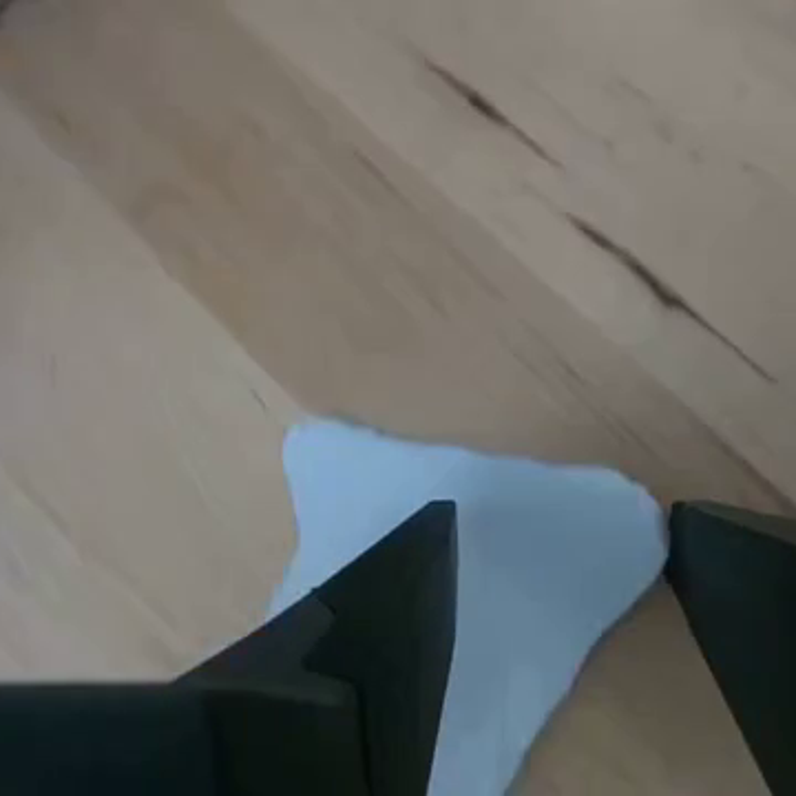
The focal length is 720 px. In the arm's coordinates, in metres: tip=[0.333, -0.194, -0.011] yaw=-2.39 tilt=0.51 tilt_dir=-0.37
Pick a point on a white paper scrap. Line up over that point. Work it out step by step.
White paper scrap: pixel (529, 553)
Spot straight below the gripper: (567, 523)
Error right in the picture: about -0.005 m
Error up in the picture: about -0.004 m
Picture right, in the arm's axes = (cos(yaw), sin(yaw)) = (cos(-2.39), sin(-2.39)) = (-0.731, -0.683)
Picture up, in the arm's axes = (-sin(yaw), cos(yaw)) = (0.683, -0.731)
Move = error right * picture right + error up * picture up = -0.005 * (-0.731, -0.683) + (-0.004) * (0.683, -0.731) = (0.001, 0.006) m
Goal = tip + move = (0.333, -0.194) + (0.001, 0.006) = (0.334, -0.188) m
Distance to move = sqrt(0.001^2 + 0.006^2) = 0.006 m
Already lined up (within 0.02 m)? 0.006 < 0.02, so yes
